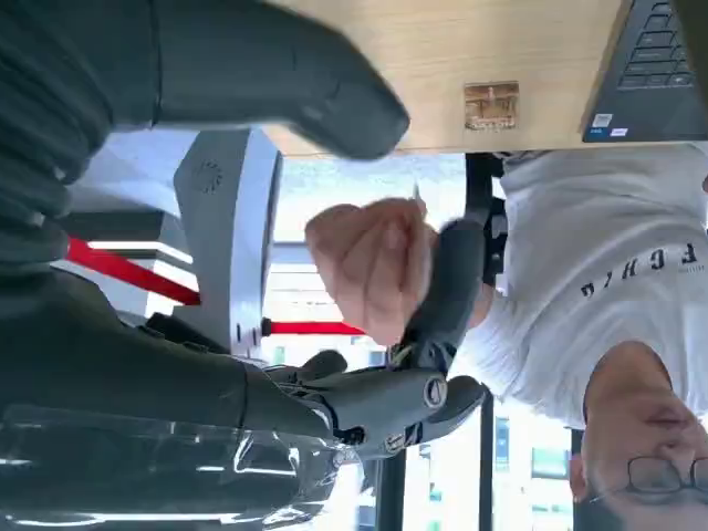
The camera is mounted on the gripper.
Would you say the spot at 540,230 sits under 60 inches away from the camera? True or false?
True
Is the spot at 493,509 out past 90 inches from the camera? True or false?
True
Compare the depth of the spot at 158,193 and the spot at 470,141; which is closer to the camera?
The closer one is the spot at 470,141.
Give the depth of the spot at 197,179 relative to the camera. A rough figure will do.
52 inches, roughly.
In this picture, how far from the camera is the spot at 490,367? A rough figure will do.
Roughly 30 inches from the viewpoint.
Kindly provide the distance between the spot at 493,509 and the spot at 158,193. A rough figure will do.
It comes to 113 inches.
